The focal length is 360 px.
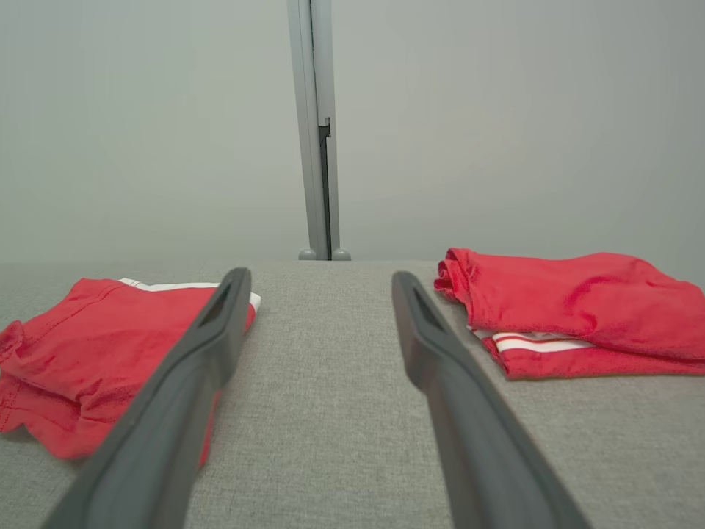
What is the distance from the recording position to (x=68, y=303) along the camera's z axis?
263 mm

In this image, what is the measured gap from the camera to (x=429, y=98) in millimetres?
613

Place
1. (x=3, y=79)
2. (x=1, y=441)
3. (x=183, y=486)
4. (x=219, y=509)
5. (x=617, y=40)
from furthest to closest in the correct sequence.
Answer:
(x=3, y=79)
(x=617, y=40)
(x=1, y=441)
(x=219, y=509)
(x=183, y=486)

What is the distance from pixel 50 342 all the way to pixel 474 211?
2.171 ft

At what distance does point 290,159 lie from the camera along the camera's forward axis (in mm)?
674

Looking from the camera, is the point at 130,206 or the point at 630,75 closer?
the point at 630,75

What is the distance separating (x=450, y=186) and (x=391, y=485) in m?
0.575

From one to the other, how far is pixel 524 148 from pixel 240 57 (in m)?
0.515

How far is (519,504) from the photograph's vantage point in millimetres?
55

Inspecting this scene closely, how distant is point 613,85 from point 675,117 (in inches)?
4.75

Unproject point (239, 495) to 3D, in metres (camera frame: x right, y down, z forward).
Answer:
(-0.061, 0.124, 0.189)

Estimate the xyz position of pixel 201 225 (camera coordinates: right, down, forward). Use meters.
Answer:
(-0.324, -0.086, 0.750)

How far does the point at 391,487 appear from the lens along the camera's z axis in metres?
0.194

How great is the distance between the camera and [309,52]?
593 millimetres

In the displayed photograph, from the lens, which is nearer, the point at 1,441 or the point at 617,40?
the point at 1,441

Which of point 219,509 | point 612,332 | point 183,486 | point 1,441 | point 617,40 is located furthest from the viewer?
point 617,40

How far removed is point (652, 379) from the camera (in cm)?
26.6

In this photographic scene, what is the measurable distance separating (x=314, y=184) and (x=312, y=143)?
3.00 inches

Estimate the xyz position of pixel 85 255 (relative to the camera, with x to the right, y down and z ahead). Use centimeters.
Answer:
(-64.1, -2.3, 81.2)

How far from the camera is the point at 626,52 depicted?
1.843 feet

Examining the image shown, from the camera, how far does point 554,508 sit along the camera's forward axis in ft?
0.175

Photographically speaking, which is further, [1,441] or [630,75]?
[630,75]

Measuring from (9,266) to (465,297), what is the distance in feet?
2.031
